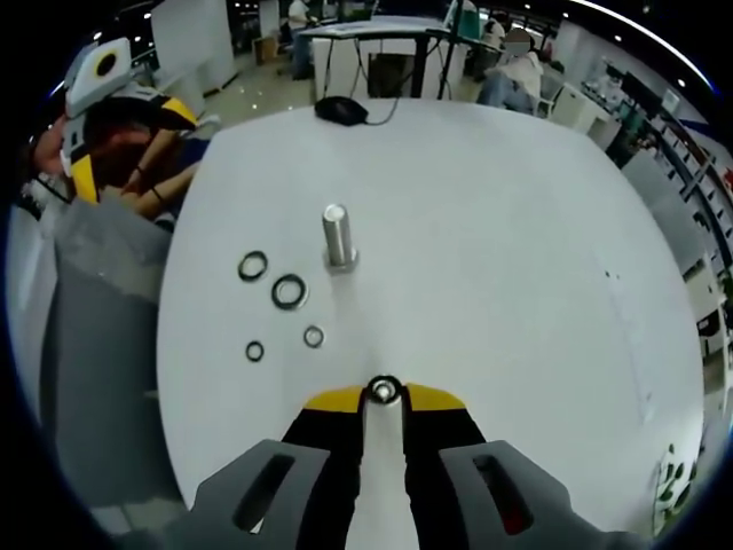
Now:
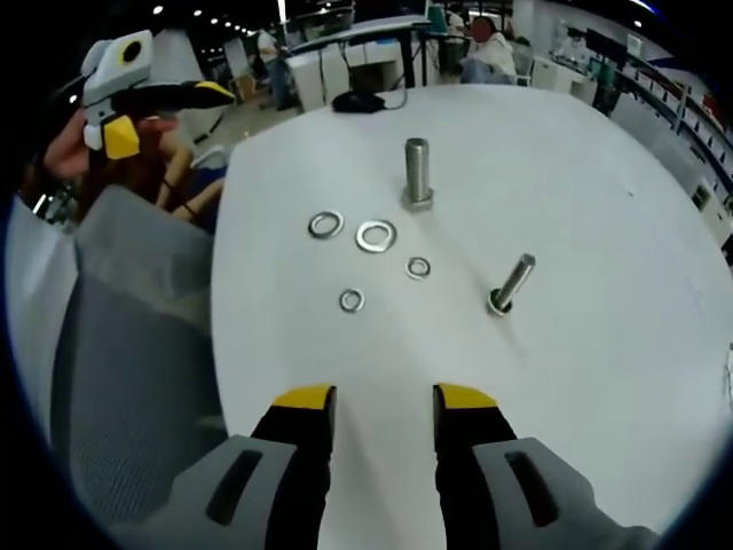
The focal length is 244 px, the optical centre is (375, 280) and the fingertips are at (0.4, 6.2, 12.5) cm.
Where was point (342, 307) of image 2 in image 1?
[247, 356]
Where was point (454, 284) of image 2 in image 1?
[346, 356]
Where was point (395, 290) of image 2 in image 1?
[291, 351]
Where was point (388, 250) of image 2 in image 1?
[298, 309]
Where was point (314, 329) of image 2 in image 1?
[224, 367]
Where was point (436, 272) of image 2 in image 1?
[331, 343]
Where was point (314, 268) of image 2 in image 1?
[234, 310]
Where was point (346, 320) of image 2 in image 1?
[248, 367]
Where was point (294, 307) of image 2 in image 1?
[214, 343]
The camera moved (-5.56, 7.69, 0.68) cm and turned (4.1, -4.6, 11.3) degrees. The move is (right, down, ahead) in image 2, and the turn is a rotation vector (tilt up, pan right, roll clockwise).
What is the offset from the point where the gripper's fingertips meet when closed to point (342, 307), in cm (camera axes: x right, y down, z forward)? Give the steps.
Same point in image 1: (247, 356)
Lens distortion: too large to triangulate
Depth ~ 18.0 cm
Right of the camera = (x - centre x) * depth / focal length = (342 - 375) * 18.0 / 244 = -2.4 cm
Down from the camera = (y - centre y) * depth / focal length = (307 - 280) * 18.0 / 244 = 2.0 cm
Offset = (right, down, depth) - fingertips = (-2.4, 2.0, 18.0) - (0.4, 6.2, 12.5) = (-2.8, -4.2, 5.5) cm
Would the fingertips close on that exact spot? no
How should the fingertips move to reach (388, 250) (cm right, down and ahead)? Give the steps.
Same point in image 1: (298, 309)
Lens distortion: small
With the camera's turn undone = (298, 309) rotated by (-4.1, 4.6, -11.3) degrees = (327, 339)
Shift in y = 339 - 250 = 89 px
Pixels from centre = 339 - 280 = 59 px
Depth = (focal length * move down - pixels from centre * move ahead) / shift = (244 * 7.69 - 59 * 0.68) / 89 = (1876.36 - 40.12) / 89 = 1836.24 / 89 = 20.6 cm
Right of the camera = (x - centre x) * depth / focal length = (388 - 375) * 20.6 / 244 = 1.1 cm
Down from the camera = (y - centre y) * depth / focal length = (250 - 280) * 20.6 / 244 = -2.5 cm
Offset = (right, down, depth) - fingertips = (1.1, -2.5, 20.6) - (0.4, 6.2, 12.5) = (0.7, -8.7, 8.1) cm
Would the fingertips close on that exact spot? no
